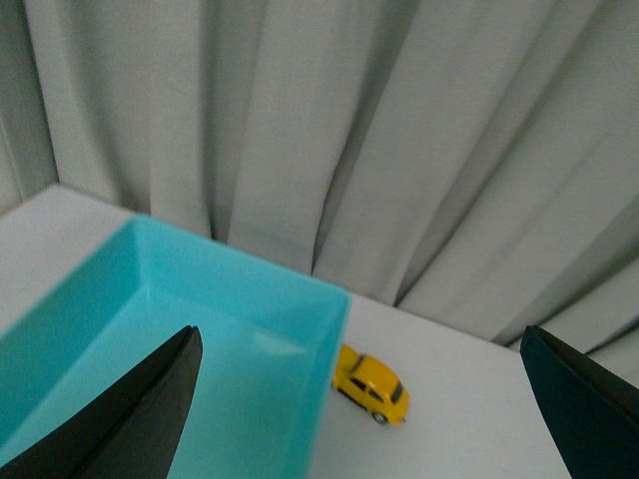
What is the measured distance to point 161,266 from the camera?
441 mm

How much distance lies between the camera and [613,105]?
311 millimetres

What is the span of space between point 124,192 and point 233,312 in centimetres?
25.2

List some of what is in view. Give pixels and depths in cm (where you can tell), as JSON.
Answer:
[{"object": "toy", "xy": [369, 384], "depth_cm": 40.7}, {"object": "teal box", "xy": [240, 261]}]

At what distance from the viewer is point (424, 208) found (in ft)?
1.381

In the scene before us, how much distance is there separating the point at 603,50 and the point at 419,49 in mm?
136

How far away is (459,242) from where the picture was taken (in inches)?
17.29

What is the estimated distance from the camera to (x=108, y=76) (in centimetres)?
43.6

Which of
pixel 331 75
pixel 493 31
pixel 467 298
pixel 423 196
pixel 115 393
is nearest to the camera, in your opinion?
pixel 115 393

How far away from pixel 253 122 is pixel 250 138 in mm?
19

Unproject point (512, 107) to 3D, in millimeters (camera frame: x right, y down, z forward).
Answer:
(171, -122, 350)

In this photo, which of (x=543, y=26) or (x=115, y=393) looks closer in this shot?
(x=115, y=393)

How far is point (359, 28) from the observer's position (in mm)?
324

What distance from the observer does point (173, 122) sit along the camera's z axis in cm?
42.1

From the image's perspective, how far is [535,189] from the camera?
372mm

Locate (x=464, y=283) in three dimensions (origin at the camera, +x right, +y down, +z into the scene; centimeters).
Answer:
(17.6, 4.7, 48.2)

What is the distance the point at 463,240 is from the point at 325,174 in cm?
16.8

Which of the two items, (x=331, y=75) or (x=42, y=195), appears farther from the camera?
(x=42, y=195)
